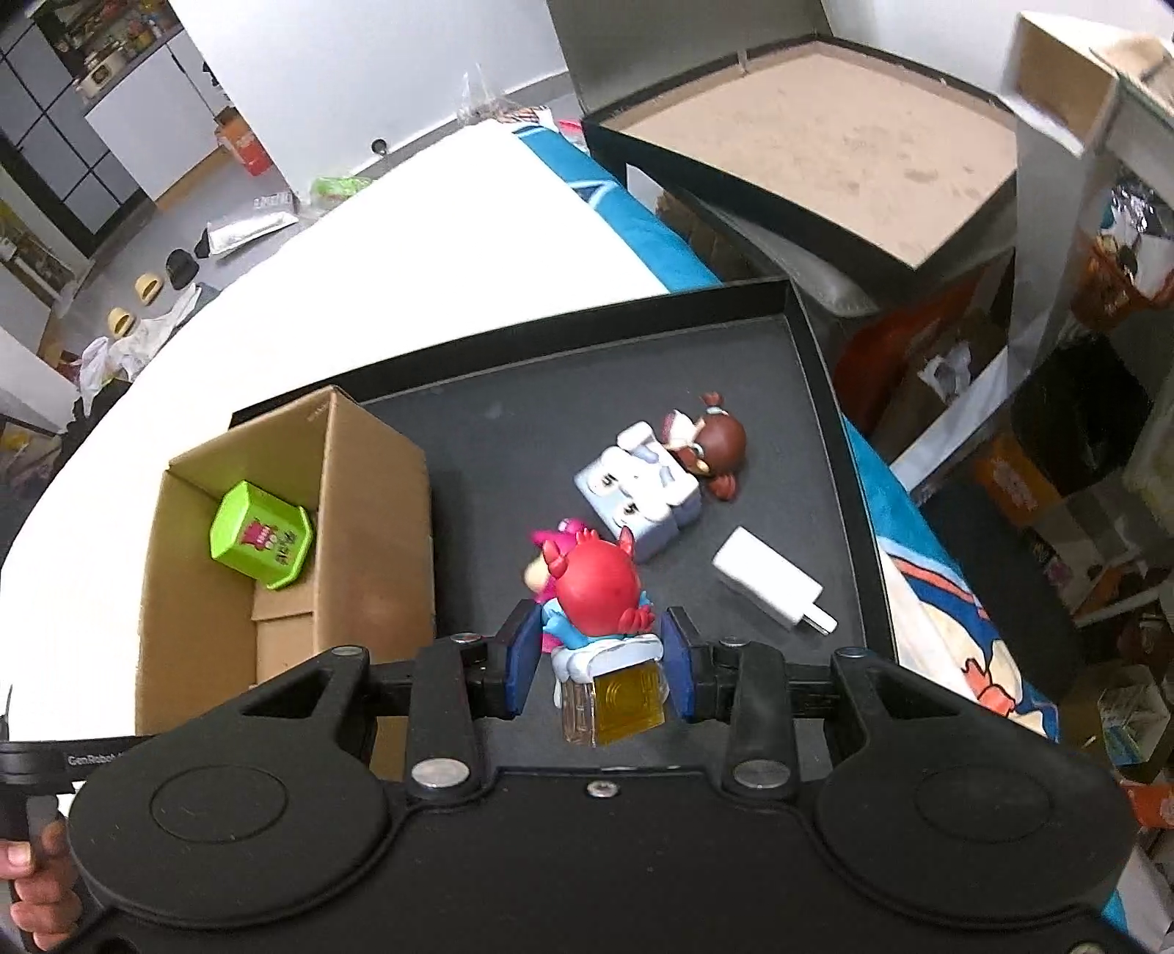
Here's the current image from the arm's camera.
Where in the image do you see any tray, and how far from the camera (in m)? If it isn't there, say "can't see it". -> (830, 411), 0.269 meters
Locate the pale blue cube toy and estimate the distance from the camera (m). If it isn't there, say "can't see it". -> (634, 494), 0.254 meters
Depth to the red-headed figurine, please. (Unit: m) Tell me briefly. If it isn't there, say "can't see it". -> 0.125 meters, roughly.
